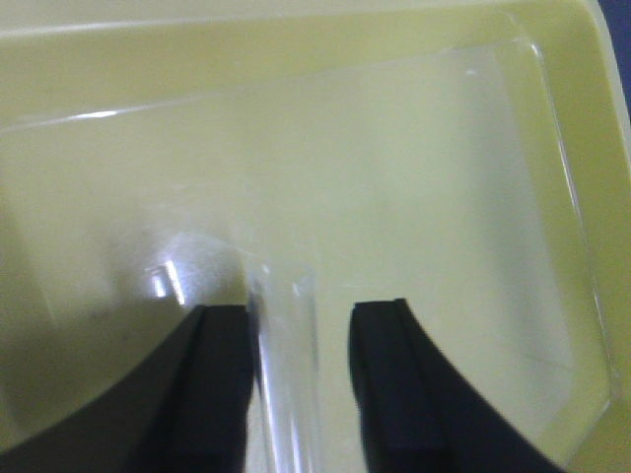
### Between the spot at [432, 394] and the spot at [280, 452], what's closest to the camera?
spot at [432, 394]

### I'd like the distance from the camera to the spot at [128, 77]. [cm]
14.0

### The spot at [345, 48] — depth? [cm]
18.6

